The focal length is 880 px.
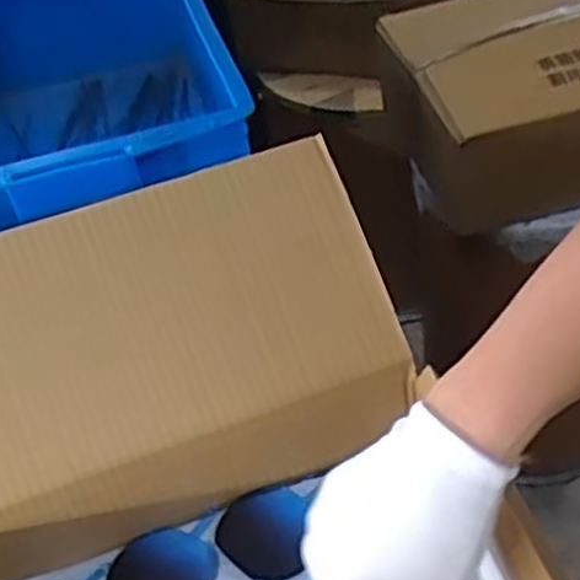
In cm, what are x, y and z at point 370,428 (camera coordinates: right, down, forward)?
(4.9, 8.4, 52.9)

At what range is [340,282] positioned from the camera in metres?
0.522

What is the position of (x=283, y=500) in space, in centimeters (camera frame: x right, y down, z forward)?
(-0.4, 12.5, 51.2)

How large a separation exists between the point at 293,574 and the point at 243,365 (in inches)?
4.75

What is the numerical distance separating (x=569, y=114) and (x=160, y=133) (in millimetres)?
504

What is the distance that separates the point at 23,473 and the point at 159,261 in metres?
0.141

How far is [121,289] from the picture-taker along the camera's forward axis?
0.513m

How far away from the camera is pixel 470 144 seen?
3.238 feet

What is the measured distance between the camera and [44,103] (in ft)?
3.461

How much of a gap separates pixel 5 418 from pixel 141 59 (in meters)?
0.682

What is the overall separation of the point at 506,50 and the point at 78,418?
784 mm

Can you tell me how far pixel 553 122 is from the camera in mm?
983

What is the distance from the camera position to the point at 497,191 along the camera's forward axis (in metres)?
0.995

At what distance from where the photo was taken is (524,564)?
42.0cm

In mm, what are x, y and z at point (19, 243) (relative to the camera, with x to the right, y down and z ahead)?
(-150, -25, 502)

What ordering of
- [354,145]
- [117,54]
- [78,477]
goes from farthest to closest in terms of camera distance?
[354,145]
[117,54]
[78,477]

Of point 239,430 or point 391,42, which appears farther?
point 391,42

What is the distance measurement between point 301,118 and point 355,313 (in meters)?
1.120

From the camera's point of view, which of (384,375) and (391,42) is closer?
(384,375)

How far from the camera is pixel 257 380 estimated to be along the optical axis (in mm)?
496

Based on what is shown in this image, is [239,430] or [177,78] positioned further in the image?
[177,78]

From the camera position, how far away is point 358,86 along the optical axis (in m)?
1.503

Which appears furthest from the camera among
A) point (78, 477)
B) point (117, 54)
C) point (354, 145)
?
point (354, 145)
